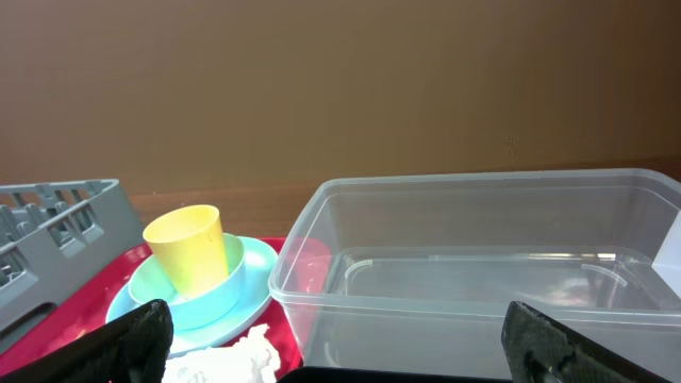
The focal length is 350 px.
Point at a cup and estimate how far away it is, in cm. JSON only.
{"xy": [183, 234], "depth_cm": 35.9}
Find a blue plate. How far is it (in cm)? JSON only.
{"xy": [193, 339], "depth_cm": 32.1}
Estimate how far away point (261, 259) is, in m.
0.41
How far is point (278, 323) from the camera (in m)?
0.34
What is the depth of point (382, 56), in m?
0.53
